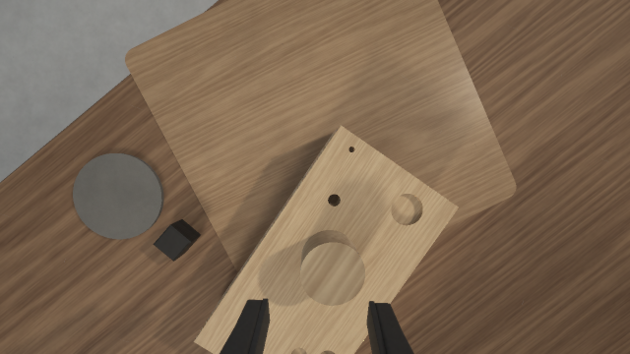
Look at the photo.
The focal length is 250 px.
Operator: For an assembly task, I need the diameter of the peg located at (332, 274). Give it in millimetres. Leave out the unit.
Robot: 45
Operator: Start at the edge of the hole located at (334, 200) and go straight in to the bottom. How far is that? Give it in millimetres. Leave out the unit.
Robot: 16
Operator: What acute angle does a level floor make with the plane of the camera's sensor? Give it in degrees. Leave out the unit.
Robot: 4
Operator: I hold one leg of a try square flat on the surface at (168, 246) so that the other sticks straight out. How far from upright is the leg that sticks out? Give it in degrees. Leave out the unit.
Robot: 0
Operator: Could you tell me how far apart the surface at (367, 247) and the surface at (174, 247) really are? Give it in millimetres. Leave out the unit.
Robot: 174
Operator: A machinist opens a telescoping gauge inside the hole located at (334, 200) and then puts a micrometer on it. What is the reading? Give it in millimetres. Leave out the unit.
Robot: 10
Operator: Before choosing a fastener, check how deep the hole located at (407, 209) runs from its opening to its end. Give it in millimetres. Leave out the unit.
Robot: 5
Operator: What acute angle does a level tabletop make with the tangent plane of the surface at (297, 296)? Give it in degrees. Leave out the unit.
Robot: 0
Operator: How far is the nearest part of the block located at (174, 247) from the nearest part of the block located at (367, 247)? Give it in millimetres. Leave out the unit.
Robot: 53
